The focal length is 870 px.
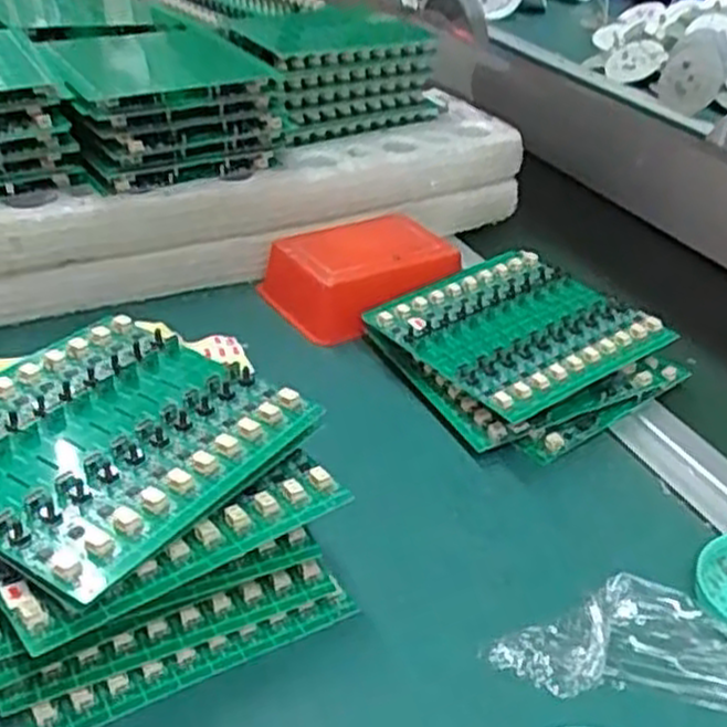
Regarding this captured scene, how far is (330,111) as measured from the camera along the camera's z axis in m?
0.692

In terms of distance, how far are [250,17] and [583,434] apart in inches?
20.90

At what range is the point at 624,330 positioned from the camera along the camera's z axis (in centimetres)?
52.9

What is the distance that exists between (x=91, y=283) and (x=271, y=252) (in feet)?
0.408

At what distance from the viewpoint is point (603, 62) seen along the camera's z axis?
123.0 cm

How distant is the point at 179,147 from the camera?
1.951 feet

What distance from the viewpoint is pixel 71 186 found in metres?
0.577

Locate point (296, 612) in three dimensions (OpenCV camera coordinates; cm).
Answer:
(-2.9, 10.8, 37.6)

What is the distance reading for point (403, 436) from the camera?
19.35 inches

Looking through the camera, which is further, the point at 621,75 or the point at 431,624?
the point at 621,75

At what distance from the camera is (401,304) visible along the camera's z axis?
0.545 metres

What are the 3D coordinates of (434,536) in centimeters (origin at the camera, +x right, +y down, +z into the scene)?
(3.5, 8.6, 43.0)

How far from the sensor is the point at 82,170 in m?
0.578

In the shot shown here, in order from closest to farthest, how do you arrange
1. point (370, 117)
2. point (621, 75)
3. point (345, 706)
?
point (345, 706) → point (370, 117) → point (621, 75)

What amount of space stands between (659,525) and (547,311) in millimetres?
163

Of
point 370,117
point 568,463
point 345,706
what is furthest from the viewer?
point 370,117

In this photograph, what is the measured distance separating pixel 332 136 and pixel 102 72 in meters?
0.194

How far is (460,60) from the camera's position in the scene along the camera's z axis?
0.964 m

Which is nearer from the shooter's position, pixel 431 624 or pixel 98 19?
pixel 431 624

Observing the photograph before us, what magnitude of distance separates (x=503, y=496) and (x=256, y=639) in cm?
15.9

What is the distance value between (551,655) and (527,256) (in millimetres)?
306

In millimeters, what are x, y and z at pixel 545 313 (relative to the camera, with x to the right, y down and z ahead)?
(115, -32, 553)
